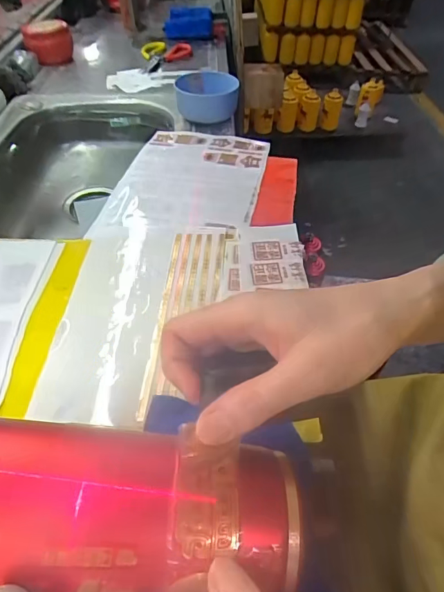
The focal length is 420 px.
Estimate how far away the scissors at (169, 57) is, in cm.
95.1
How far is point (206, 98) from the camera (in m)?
0.67
